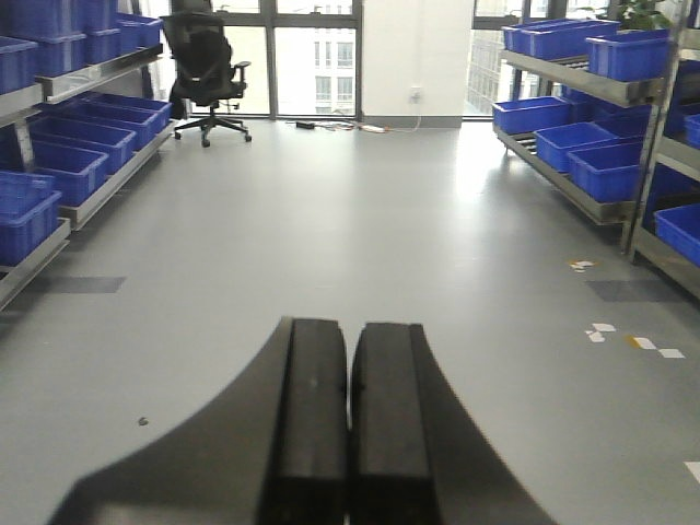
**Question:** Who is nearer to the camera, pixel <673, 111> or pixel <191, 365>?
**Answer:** Pixel <191, 365>.

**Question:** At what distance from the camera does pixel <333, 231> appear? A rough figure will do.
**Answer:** 2.7 m.

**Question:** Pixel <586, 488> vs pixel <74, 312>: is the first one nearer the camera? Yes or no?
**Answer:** Yes.

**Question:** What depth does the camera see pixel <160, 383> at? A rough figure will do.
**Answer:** 1.6 m.

